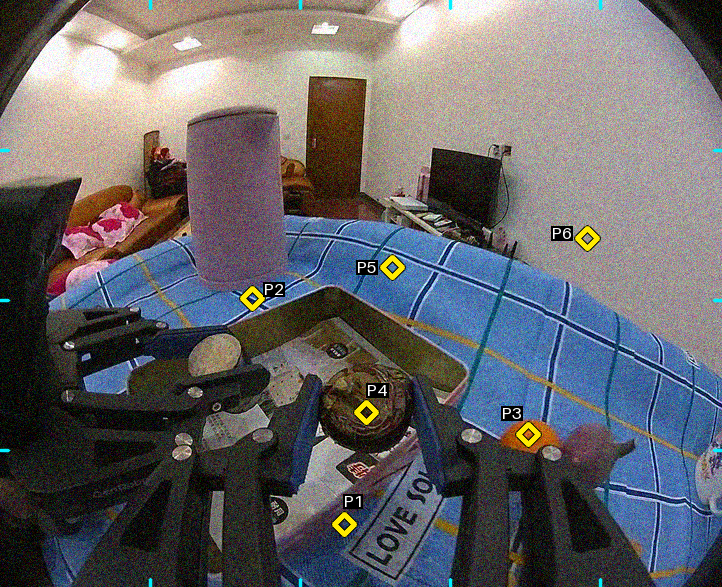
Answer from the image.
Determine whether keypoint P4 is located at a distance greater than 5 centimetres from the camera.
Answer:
Yes.
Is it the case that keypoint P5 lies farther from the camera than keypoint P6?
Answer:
No.
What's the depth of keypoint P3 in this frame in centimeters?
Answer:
14.4 centimetres.
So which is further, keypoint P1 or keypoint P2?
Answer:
Keypoint P2.
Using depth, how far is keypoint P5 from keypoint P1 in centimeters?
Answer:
26.6 centimetres.
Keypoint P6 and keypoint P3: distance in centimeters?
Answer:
134.1 centimetres.
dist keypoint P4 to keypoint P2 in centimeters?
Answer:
25.7 centimetres.
